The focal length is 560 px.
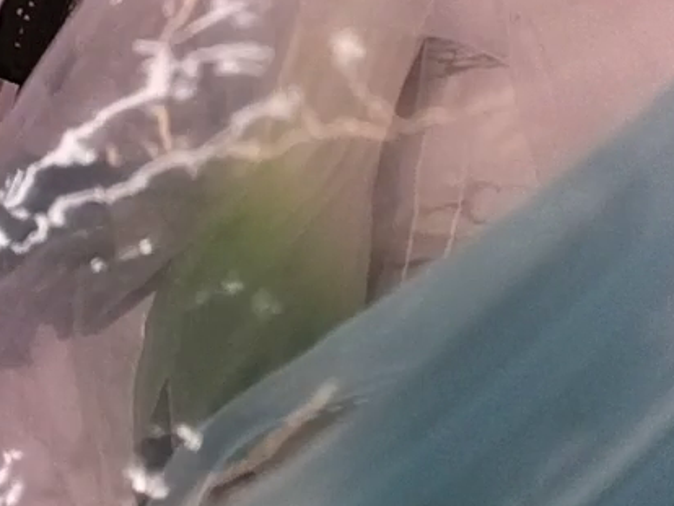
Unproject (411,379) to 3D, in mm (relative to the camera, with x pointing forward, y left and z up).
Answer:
(166, -22, -38)

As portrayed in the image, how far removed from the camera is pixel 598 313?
14.7 centimetres

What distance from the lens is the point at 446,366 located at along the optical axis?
0.537ft

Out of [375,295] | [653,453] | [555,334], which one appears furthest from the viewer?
[375,295]

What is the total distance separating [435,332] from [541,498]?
0.195ft

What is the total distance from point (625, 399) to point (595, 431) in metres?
0.012

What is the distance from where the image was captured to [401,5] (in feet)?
0.697

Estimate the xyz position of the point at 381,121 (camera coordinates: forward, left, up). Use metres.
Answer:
(0.206, -0.017, 0.049)

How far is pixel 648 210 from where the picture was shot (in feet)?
0.466

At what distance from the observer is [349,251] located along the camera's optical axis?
19.6cm

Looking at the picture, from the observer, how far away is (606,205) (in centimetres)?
15.0

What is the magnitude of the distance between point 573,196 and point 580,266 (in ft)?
0.069

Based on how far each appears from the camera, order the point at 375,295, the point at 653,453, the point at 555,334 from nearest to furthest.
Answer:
the point at 653,453 < the point at 555,334 < the point at 375,295

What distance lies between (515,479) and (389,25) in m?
0.173

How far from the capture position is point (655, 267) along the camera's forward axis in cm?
13.9

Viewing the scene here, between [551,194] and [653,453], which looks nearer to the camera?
[653,453]

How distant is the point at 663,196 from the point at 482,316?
0.210ft

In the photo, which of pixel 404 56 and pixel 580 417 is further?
pixel 404 56

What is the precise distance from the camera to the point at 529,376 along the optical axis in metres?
0.154

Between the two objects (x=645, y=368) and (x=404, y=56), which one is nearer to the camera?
(x=645, y=368)

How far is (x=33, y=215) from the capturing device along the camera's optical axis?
0.166 meters

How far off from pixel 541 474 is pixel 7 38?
0.222 metres

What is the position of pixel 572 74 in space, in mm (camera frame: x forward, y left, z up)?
(162, -76, 56)
